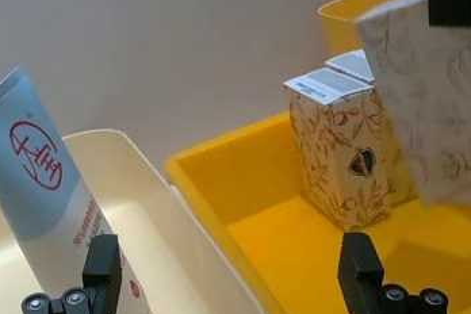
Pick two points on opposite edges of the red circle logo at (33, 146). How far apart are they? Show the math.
Actual size ≈ 3.7 cm
Opposite edges: (19, 122), (57, 186)
Apparent size = √((57 - 19)² + (186 - 122)²) = 74 px
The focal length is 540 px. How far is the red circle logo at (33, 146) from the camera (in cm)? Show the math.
Distance from the camera = focal length × actual size / apparent size = 540 × 3.7 / 74 = 27.0 cm
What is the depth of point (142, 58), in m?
0.473
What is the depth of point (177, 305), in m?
0.349
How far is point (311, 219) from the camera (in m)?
0.394
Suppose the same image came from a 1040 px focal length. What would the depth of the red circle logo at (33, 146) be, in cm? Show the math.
Distance from the camera = focal length × actual size / apparent size = 1040 × 3.7 / 74 = 52.0 cm
